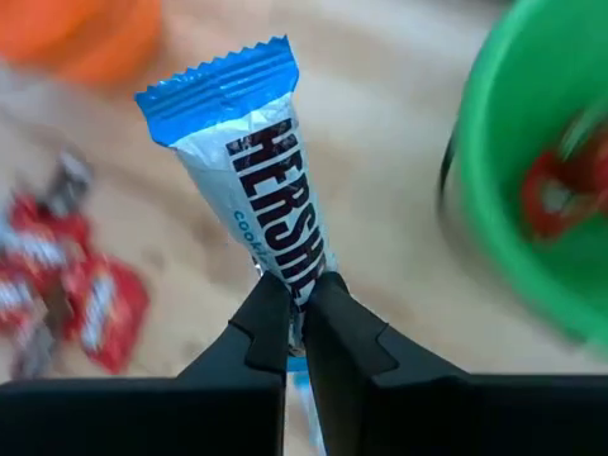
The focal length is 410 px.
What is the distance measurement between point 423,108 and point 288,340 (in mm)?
258

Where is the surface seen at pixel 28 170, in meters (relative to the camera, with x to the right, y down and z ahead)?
(-0.238, -0.050, 0.334)

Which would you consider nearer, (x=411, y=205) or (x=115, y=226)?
(x=411, y=205)

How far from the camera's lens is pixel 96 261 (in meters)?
0.316

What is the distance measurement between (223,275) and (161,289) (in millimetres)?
52

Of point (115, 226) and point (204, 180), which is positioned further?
point (115, 226)

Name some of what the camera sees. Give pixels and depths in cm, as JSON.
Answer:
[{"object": "blue-and-white bar", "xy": [253, 171], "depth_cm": 8.6}]

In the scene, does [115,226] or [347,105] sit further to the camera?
[115,226]

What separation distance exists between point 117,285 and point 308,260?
10.26 inches

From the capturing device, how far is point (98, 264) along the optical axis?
0.316m

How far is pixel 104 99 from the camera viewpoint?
12.89 inches

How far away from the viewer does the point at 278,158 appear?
0.087 m

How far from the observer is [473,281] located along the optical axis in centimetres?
28.4

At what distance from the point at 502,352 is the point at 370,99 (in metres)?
0.193

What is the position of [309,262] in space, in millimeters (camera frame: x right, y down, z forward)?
(1, 8, 99)

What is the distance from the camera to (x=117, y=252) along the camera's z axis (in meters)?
0.320

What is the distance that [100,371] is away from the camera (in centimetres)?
31.7

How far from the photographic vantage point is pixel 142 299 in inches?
12.13
